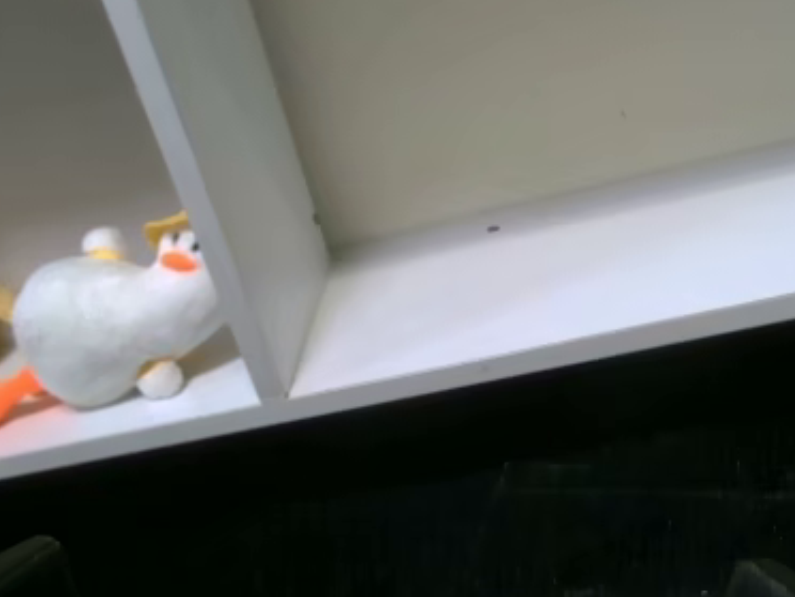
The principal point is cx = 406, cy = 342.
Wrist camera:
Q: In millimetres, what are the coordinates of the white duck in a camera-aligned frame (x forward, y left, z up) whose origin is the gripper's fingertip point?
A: 236, 141, 44
